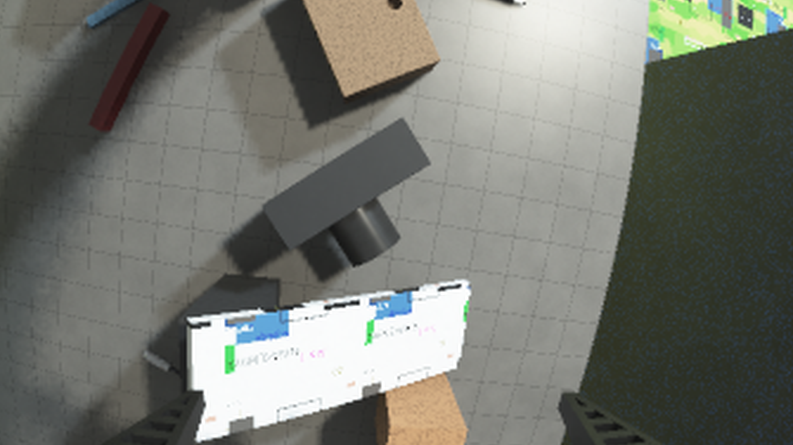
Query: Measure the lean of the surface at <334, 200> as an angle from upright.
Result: Approximately 90°.
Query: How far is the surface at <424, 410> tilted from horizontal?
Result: Approximately 90°.
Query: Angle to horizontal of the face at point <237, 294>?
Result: Approximately 90°.
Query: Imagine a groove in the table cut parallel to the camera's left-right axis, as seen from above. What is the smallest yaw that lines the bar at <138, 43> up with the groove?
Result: Approximately 60°.
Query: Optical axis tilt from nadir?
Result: Approximately 9°.
